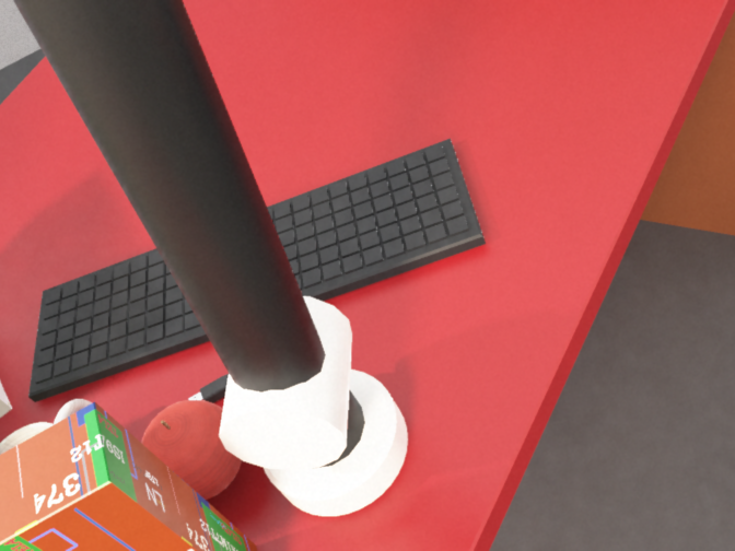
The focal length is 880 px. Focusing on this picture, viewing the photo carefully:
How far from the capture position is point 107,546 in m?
0.482

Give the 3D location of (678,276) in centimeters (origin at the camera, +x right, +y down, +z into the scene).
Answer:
(59.0, 0.1, 168.2)

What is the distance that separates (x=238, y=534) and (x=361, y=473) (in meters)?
0.096

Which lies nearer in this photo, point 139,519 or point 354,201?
point 139,519

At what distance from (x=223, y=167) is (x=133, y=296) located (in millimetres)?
443

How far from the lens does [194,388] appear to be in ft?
2.475

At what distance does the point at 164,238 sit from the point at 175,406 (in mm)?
255

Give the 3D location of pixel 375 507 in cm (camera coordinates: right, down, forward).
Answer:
(0.6, 16.5, 62.7)

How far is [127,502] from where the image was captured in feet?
1.523

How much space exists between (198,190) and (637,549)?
3.959 feet

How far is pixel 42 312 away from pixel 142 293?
0.384 ft

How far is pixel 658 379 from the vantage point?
1.566m

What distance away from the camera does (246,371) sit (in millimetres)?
527

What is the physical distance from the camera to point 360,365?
27.92 inches

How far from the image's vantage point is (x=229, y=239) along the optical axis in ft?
1.450

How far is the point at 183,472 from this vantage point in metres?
0.632

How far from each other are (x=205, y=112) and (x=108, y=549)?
9.91 inches

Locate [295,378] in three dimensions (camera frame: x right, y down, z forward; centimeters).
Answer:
(-4.4, 6.3, 54.2)

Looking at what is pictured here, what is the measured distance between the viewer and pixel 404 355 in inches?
27.57
